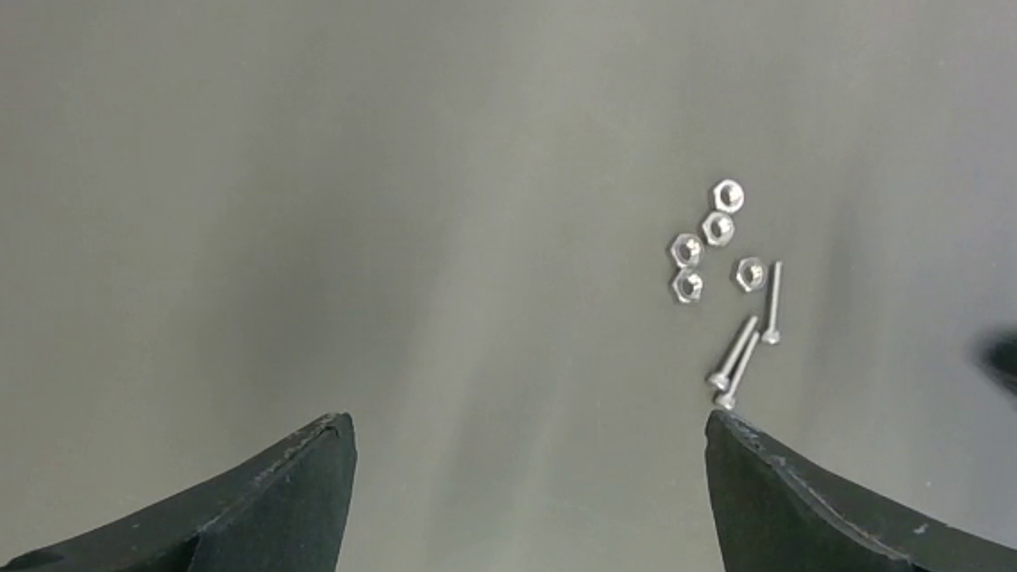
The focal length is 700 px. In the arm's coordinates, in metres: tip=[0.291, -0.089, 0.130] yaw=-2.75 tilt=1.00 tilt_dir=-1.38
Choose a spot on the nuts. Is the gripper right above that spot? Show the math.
Nuts: at (717, 229)
Going straight down, the gripper lands at: (440, 420)
Error right in the image ≈ 0.115 m
Error up in the image ≈ 0.078 m
Image right, in the arm's axes = (cos(yaw), sin(yaw)) = (cos(-2.75), sin(-2.75)) = (-0.924, -0.382)
Image up, in the arm's axes = (-sin(yaw), cos(yaw)) = (0.382, -0.924)
Move = error right * image right + error up * image up = 0.115 * (-0.924, -0.382) + 0.078 * (0.382, -0.924) = (-0.076, -0.116) m
New position = tip + move = (0.291, -0.089) + (-0.076, -0.116) = (0.215, -0.205) m
Length of the move = sqrt((-0.076)^2 + (-0.116)^2) = 0.139 m
Lined up (within 0.02 m)? 0.139 >= 0.02, so no
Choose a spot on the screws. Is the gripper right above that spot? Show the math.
Screws: at (742, 344)
Going straight down, the gripper lands at: (440, 420)
Error right in the image ≈ 0.126 m
Error up in the image ≈ 0.030 m
Image right, in the arm's axes = (cos(yaw), sin(yaw)) = (cos(-2.75), sin(-2.75)) = (-0.924, -0.382)
Image up, in the arm's axes = (-sin(yaw), cos(yaw)) = (0.382, -0.924)
Move = error right * image right + error up * image up = 0.126 * (-0.924, -0.382) + 0.030 * (0.382, -0.924) = (-0.105, -0.076) m
New position = tip + move = (0.291, -0.089) + (-0.105, -0.076) = (0.186, -0.165) m
Length of the move = sqrt((-0.105)^2 + (-0.076)^2) = 0.130 m
Lined up (within 0.02 m)? 0.130 >= 0.02, so no
